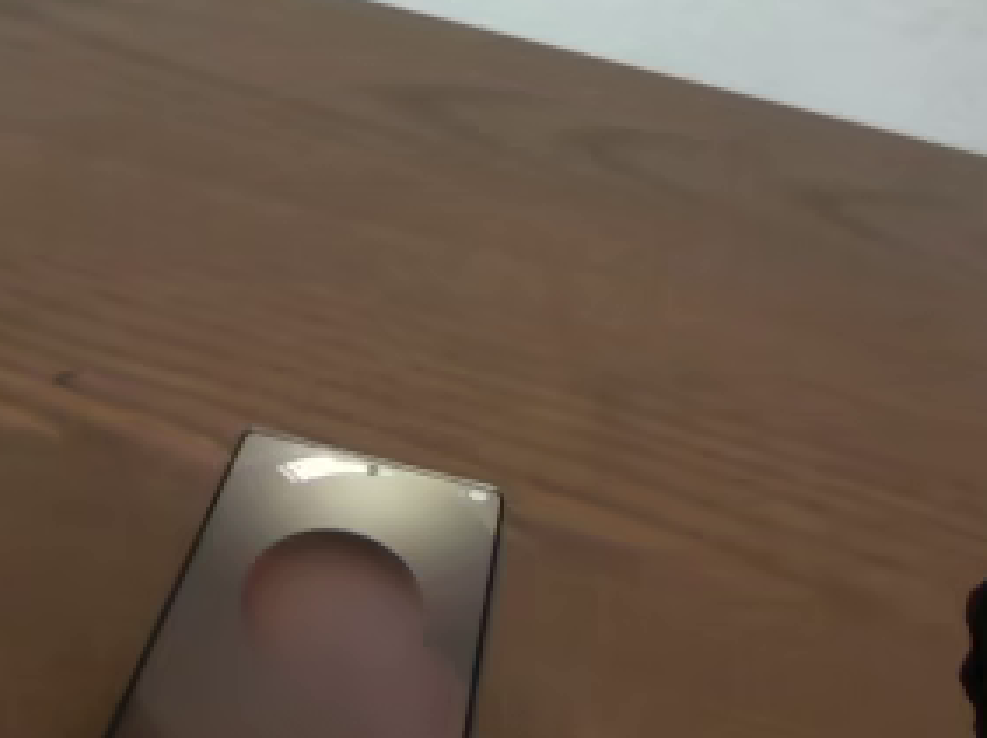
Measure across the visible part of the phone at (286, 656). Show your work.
Actual span: about 7.6 cm
Edge pixels: (154, 634), (475, 688)
Span in the image = sqrt((475 - 154)^2 + (688 - 634)^2) = 326 px
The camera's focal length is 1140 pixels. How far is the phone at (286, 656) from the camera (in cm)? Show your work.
Depth = focal length * actual span / span in the image = 1140 * 7.6 / 326 = 26.6 cm
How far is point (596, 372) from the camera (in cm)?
39.3
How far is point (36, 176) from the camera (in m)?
0.411
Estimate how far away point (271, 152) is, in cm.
46.1
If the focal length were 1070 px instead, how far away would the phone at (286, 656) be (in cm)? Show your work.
Depth = focal length * actual span / span in the image = 1070 * 7.6 / 326 = 24.9 cm
